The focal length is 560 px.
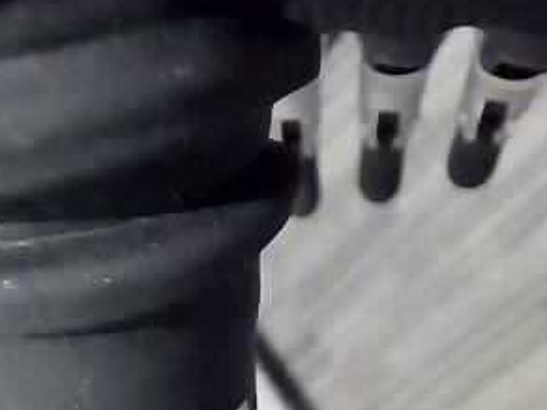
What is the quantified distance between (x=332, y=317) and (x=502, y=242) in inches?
10.09

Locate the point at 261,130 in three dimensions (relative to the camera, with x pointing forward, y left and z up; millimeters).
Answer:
(64, 1, 8)

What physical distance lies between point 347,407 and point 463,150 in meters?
0.63

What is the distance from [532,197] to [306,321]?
13.81 inches

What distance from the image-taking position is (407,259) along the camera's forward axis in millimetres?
697

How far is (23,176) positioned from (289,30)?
29mm

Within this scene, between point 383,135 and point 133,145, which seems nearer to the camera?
point 133,145

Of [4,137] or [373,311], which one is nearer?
[4,137]

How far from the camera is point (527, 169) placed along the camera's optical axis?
611mm

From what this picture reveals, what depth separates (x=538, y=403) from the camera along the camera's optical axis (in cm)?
58.1

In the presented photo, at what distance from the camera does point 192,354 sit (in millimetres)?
69

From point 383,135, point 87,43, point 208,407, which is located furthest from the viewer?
point 383,135

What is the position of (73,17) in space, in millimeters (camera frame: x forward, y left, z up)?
(51, 16, 15)

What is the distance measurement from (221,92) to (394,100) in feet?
0.34

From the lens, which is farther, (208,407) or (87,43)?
(208,407)

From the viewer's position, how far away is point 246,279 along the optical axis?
0.07 metres

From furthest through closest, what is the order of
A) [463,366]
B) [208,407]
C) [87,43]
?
1. [463,366]
2. [208,407]
3. [87,43]

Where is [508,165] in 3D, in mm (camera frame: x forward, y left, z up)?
(624, -268, 46)

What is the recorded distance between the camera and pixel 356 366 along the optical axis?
2.404 feet

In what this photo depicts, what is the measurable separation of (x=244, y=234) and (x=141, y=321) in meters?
0.01

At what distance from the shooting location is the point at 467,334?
640 mm

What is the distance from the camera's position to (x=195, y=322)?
2.65 inches

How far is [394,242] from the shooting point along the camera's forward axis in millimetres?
711
